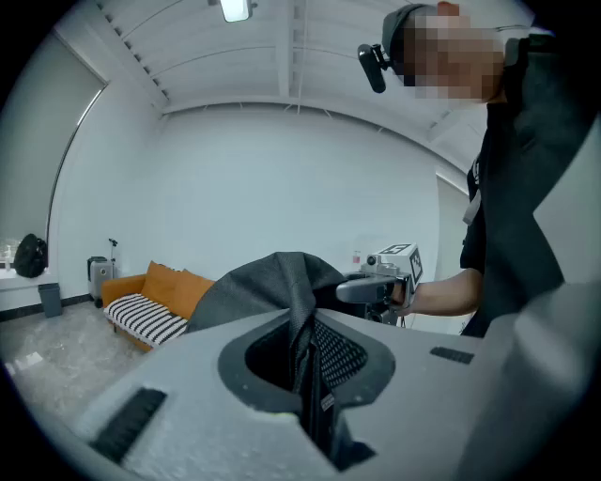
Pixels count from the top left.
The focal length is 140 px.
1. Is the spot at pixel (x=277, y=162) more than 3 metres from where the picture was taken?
nope
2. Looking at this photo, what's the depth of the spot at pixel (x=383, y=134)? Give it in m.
1.41 metres
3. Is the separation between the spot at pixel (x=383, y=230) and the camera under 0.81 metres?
nope
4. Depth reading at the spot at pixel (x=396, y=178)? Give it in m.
1.38 metres
